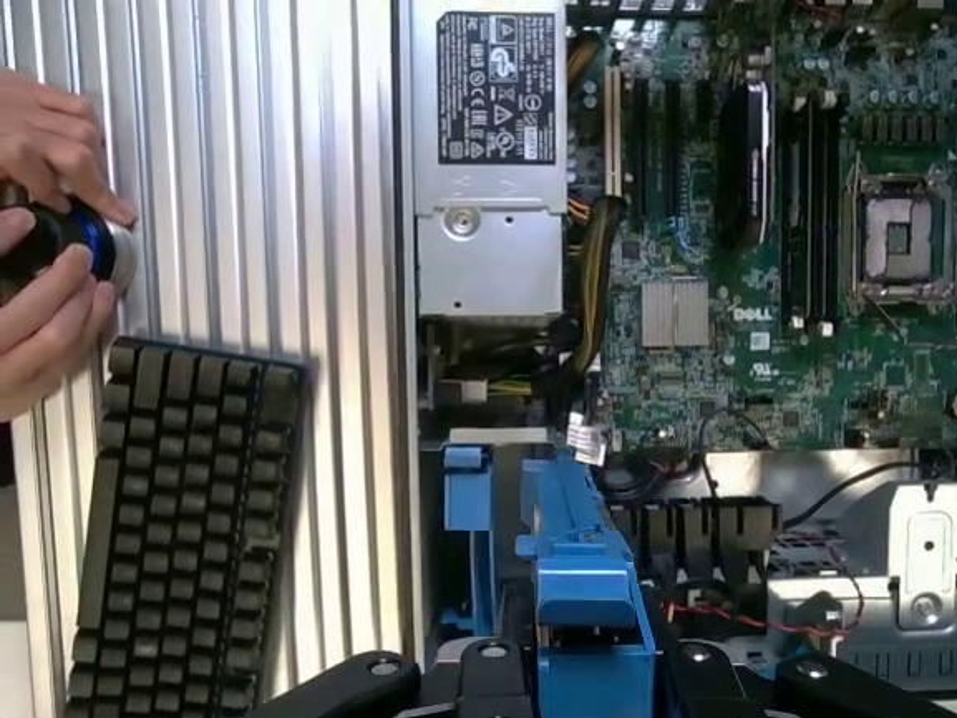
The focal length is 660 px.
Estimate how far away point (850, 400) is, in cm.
44.7
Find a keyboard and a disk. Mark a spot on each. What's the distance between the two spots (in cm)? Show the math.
Keyboard: at (174, 548), depth ~ 42.5 cm
Disk: at (591, 614), depth ~ 11.9 cm
Difference in the image plane ~ 25.0 cm
Depth difference = 42.5 - 11.9 = 30.6 cm
Distance = sqrt(difference in the image plane**2 + depth difference**2) = sqrt(25.0**2 + 30.6**2) = 39.5 cm
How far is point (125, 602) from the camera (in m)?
0.42
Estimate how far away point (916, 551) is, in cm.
37.0
